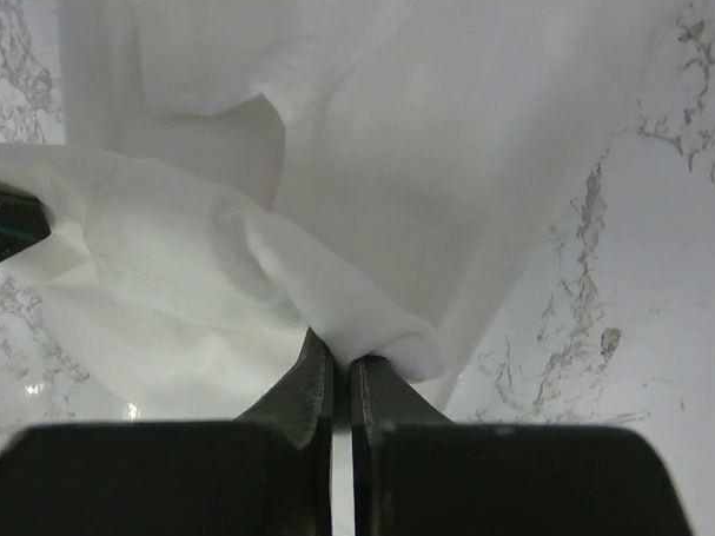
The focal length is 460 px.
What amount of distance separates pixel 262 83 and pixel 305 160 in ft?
0.10

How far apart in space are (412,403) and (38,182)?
132 millimetres

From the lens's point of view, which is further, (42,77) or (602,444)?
(42,77)

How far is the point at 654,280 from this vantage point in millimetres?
175

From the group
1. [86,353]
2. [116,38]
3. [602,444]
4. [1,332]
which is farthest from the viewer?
[1,332]

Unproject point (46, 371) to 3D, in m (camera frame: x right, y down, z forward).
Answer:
(-0.195, 0.065, 0.283)

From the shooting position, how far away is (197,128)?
19.6 cm

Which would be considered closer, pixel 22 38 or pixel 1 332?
pixel 22 38

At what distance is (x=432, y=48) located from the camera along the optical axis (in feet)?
0.53

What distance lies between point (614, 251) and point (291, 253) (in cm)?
12.4

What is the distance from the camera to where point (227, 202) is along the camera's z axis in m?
0.14

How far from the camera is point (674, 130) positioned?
0.15m

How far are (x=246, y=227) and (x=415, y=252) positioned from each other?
0.254ft

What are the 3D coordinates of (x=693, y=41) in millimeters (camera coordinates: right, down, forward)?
(105, -71, 145)

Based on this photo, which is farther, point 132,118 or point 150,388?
point 150,388

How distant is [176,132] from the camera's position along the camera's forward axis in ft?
0.65

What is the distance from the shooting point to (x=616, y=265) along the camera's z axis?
176mm

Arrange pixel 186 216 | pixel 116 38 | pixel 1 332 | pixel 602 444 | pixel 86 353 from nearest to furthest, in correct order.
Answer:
pixel 602 444 < pixel 186 216 < pixel 116 38 < pixel 86 353 < pixel 1 332

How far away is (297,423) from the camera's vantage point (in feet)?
0.25

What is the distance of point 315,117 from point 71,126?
124mm

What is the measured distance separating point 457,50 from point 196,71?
0.341ft

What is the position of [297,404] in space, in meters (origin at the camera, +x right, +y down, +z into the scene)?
(-0.011, 0.025, 0.085)

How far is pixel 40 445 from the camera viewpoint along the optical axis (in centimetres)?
3.4
